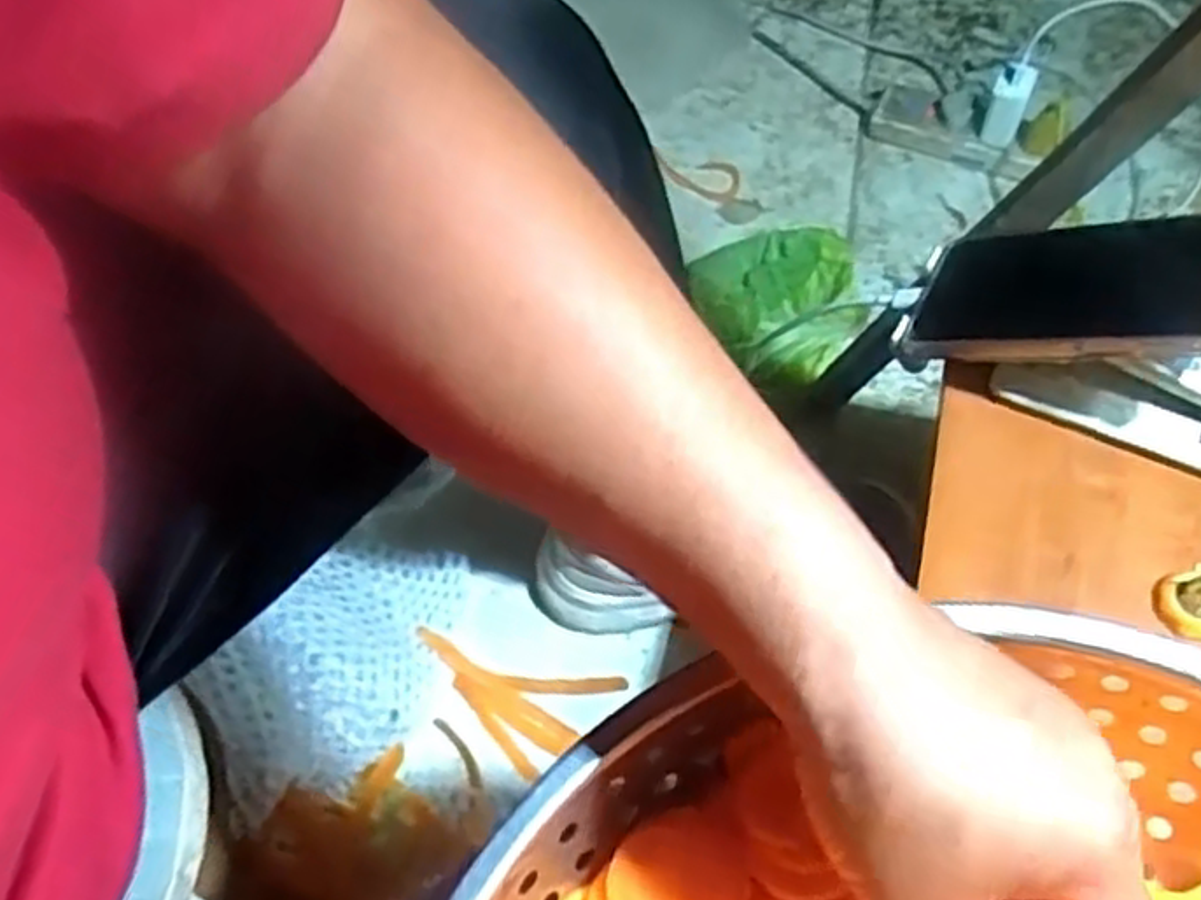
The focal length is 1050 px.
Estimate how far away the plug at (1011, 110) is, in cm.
90.9
